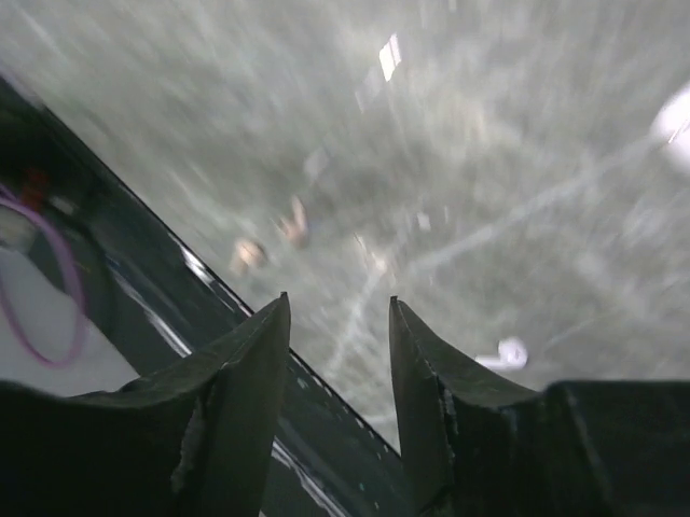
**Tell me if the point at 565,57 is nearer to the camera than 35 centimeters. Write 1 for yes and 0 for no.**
1

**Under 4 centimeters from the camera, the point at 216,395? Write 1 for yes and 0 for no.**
0

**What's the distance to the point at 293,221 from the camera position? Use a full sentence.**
From the viewpoint of this photo, the point at 293,221 is 30.6 centimeters away.

